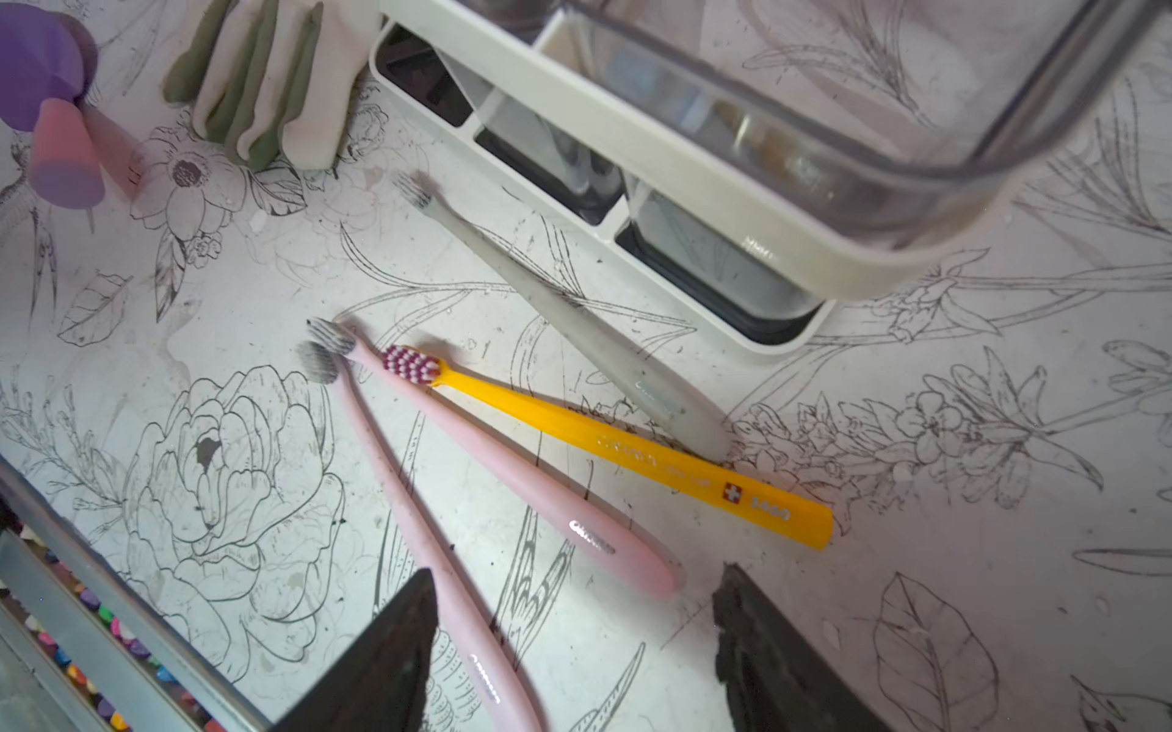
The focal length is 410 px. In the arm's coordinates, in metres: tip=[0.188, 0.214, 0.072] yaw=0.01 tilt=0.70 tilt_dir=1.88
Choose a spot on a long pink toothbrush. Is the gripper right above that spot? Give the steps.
Long pink toothbrush: pixel (608, 542)
Spot straight below the gripper: (616, 540)
Error right in the picture ≈ -0.002 m
Error up in the picture ≈ -0.001 m
Picture right, in the arm's axes = (cos(yaw), sin(yaw)) = (cos(0.01), sin(0.01)) = (1.000, 0.010)
Picture up, in the arm's axes = (-sin(yaw), cos(yaw)) = (-0.010, 1.000)
Move = error right * picture right + error up * picture up = -0.002 * (1.000, 0.010) + (-0.001) * (-0.010, 1.000) = (-0.002, -0.001) m
New position = tip + move = (0.188, 0.214) + (-0.002, -0.001) = (0.186, 0.213) m
Length of the move = sqrt((-0.002)^2 + (-0.001)^2) = 0.002 m
Lined up (within 0.02 m)? 0.002 < 0.02, so yes
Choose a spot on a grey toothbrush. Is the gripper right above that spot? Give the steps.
Grey toothbrush: pixel (669, 405)
Spot straight below the gripper: (616, 540)
Error right in the picture ≈ 0.021 m
Error up in the picture ≈ 0.046 m
Picture right, in the arm's axes = (cos(yaw), sin(yaw)) = (cos(0.01), sin(0.01)) = (1.000, 0.010)
Picture up, in the arm's axes = (-sin(yaw), cos(yaw)) = (-0.010, 1.000)
Move = error right * picture right + error up * picture up = 0.021 * (1.000, 0.010) + 0.046 * (-0.010, 1.000) = (0.021, 0.046) m
New position = tip + move = (0.188, 0.214) + (0.021, 0.046) = (0.209, 0.260) m
Length of the move = sqrt(0.021^2 + 0.046^2) = 0.051 m
Lined up (within 0.02 m)? 0.051 >= 0.02, so no
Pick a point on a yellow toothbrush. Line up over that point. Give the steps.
Yellow toothbrush: pixel (751, 499)
Spot straight below the gripper: (616, 540)
Error right in the picture ≈ 0.047 m
Error up in the picture ≈ 0.016 m
Picture right, in the arm's axes = (cos(yaw), sin(yaw)) = (cos(0.01), sin(0.01)) = (1.000, 0.010)
Picture up, in the arm's axes = (-sin(yaw), cos(yaw)) = (-0.010, 1.000)
Move = error right * picture right + error up * picture up = 0.047 * (1.000, 0.010) + 0.016 * (-0.010, 1.000) = (0.047, 0.016) m
New position = tip + move = (0.188, 0.214) + (0.047, 0.016) = (0.235, 0.230) m
Length of the move = sqrt(0.047^2 + 0.016^2) = 0.050 m
Lined up to begin with (within 0.02 m)? 0.050 >= 0.02, so no
